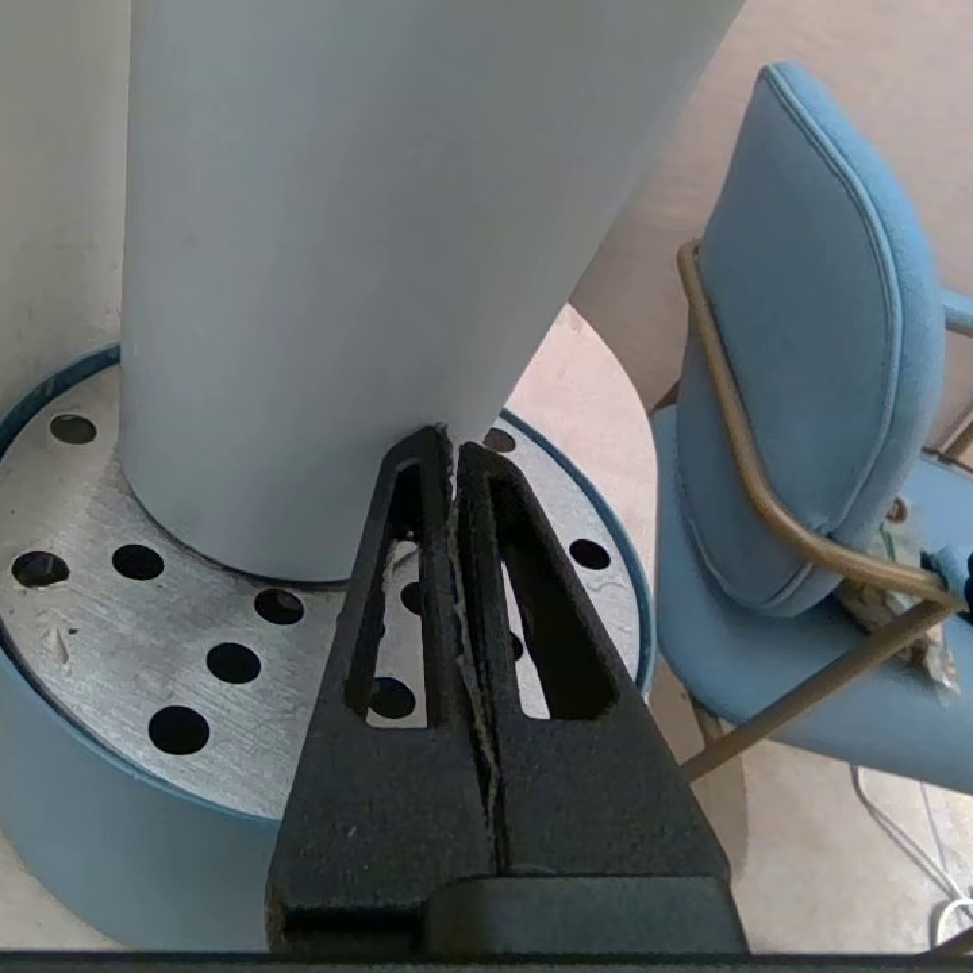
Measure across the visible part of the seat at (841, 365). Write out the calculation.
Real size ≈ 50.8 cm
Edge pixels: (837, 757), (844, 118)
Size in pixels = sqrt((844 - 837)^2 + (757 - 118)^2) = 639 px
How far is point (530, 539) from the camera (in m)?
0.118
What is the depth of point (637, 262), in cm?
108.8
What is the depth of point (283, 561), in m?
0.152
